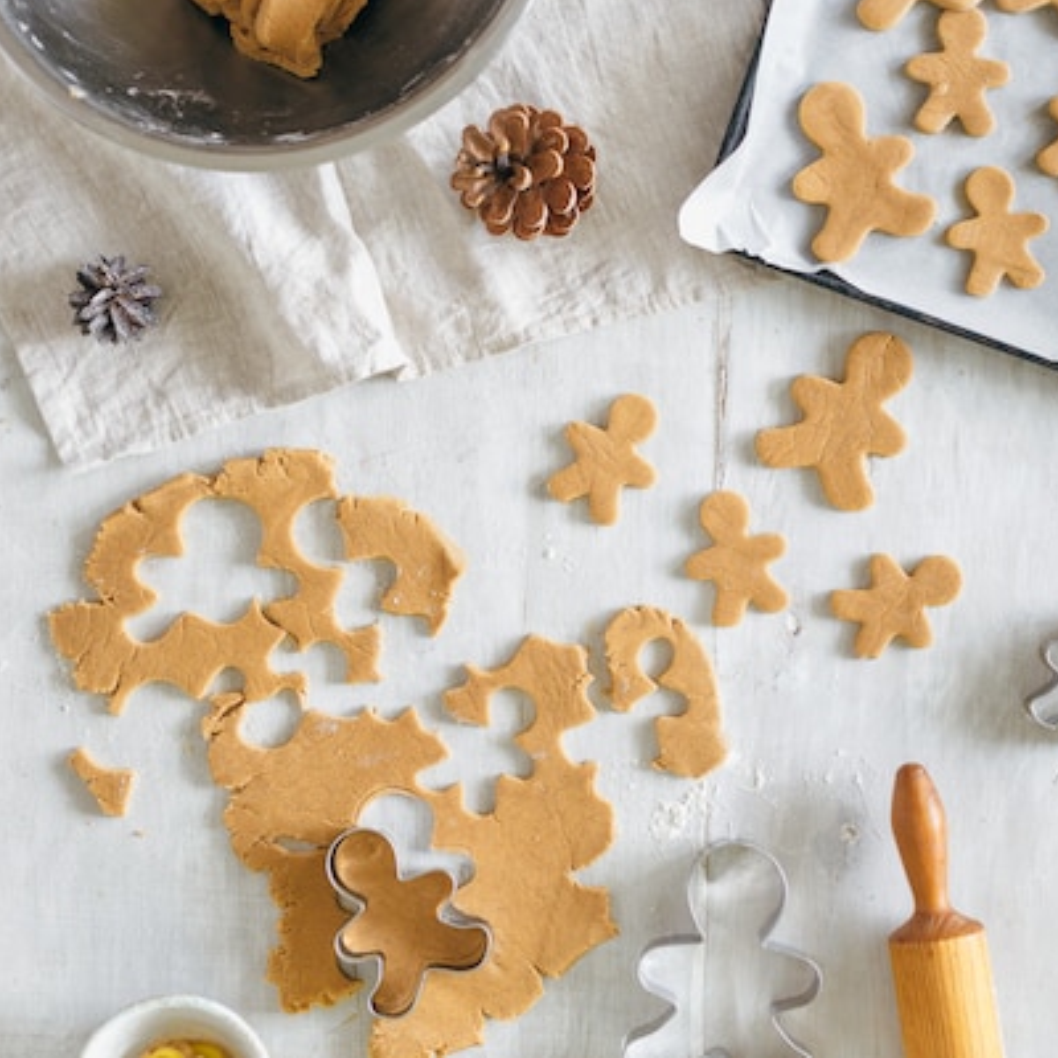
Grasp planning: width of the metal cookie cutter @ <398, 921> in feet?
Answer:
0.2 feet.
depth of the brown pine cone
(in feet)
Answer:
4.4 feet.
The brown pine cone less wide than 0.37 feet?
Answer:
Yes.
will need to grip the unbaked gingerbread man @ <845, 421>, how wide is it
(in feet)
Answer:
0.2 feet.
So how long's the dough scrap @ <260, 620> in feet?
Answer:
0.7 feet.
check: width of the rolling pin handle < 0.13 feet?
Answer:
Yes.
